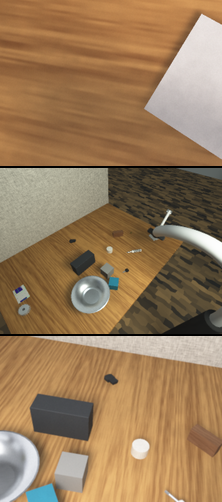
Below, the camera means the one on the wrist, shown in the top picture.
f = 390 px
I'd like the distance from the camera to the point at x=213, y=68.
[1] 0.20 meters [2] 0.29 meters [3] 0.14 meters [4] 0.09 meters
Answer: 1
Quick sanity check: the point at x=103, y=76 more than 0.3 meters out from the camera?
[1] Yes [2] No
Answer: 2
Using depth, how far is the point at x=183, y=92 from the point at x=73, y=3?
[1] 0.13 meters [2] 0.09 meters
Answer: 2
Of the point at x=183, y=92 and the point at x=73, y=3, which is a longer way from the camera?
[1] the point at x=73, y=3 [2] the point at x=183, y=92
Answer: 1
